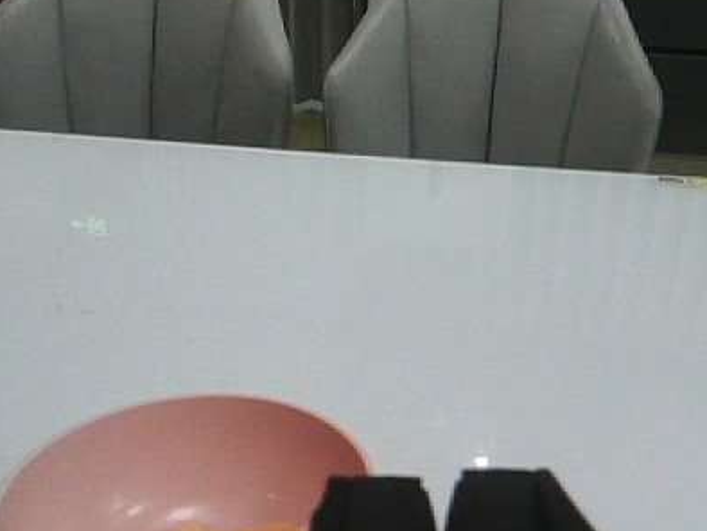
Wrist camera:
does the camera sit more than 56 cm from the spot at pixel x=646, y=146 Yep.
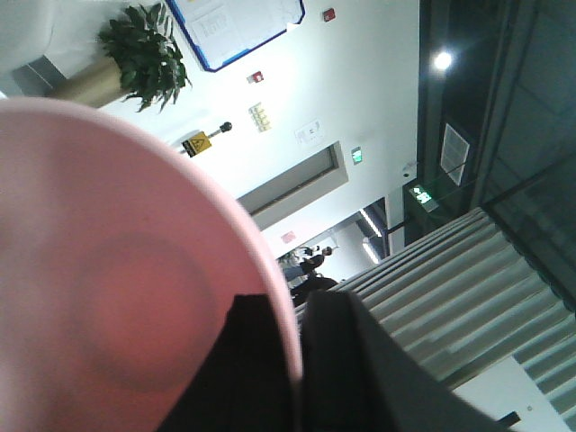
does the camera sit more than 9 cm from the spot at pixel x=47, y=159 Yep.
